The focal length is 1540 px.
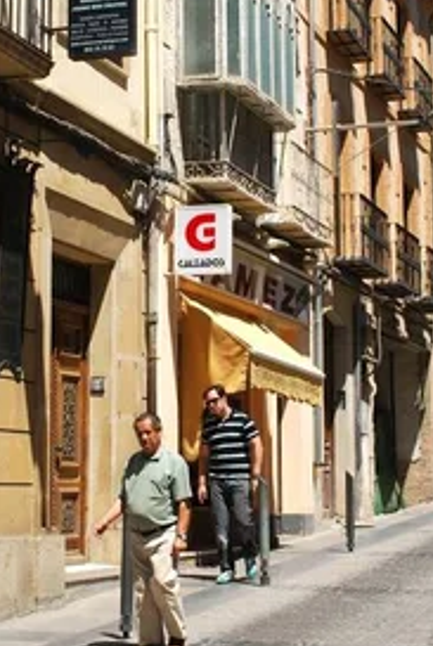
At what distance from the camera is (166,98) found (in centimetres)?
1651

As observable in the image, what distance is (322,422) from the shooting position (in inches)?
914

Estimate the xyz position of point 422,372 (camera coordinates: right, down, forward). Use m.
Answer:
(4.13, 0.99, 31.17)

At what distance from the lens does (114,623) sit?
1210 cm

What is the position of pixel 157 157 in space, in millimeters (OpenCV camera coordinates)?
(-610, -1711, 15850)

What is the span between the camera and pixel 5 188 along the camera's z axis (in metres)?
12.2

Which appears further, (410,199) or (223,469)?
(410,199)

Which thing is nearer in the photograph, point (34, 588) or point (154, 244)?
point (34, 588)

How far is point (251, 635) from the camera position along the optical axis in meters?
11.3

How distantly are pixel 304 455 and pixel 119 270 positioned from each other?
22.6 feet

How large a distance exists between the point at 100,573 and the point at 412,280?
1567 centimetres

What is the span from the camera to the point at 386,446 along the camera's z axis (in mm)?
29046

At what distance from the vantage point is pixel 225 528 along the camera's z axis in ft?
48.1

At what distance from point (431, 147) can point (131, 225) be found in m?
17.9

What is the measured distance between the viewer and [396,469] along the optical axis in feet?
98.3

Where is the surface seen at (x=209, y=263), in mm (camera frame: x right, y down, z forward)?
(-74, -617, 16055)

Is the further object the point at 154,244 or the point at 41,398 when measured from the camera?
the point at 154,244

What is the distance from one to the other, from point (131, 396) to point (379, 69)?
41.5ft

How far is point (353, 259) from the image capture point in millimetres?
23505

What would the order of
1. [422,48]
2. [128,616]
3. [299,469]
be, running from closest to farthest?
[128,616] < [299,469] < [422,48]

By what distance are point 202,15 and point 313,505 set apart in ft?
25.5

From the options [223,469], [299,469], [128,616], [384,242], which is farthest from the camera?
[384,242]

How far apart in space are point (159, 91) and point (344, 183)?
938 cm
